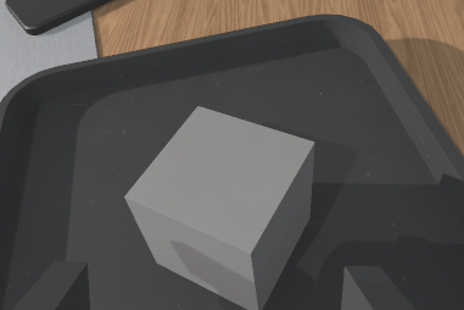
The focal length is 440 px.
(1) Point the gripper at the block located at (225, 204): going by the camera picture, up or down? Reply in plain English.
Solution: In image space, the end effector points at the block located at (225, 204) after moving up.
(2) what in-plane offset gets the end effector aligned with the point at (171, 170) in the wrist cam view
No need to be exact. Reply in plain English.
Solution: The gripper is lined up with the point at (171, 170) once it moves 0.02 metres to the left and 0.02 metres up.
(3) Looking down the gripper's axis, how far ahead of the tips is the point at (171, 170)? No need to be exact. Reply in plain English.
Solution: Along the gripper's pointing direction, the point at (171, 170) lies ahead of the fingertips by 0.05 metres.
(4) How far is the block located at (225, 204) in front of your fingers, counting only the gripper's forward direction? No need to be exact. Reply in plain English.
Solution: In the pointing direction, the distance still to close between the jaws and the block located at (225, 204) is 0.03 metres.
